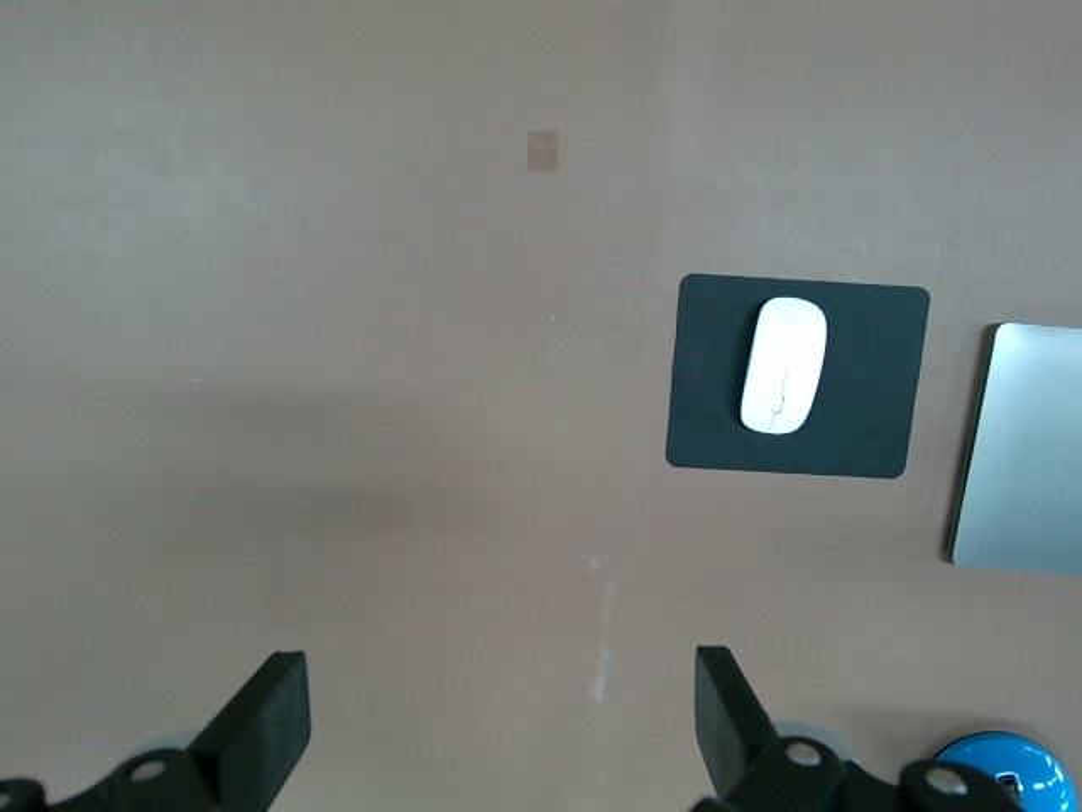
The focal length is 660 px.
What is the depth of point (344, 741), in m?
0.61
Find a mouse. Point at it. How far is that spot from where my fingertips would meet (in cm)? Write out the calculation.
Where the fingertips would meet: pixel (505, 661), depth ~ 16.4 cm
Mouse: pixel (790, 329), depth ~ 52.8 cm
Ahead = object depth - fingertip depth = 52.8 - 16.4 = 36.4 cm
Right of the fingertips ~ 20.7 cm
Down from the fingertips ~ -13.0 cm
Total distance = sqrt(ahead**2 + right**2 + down**2) = sqrt(36.4**2 + 20.7**2 + (-13.0)**2) = 43.8 cm
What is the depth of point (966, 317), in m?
0.54
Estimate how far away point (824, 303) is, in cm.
53.8
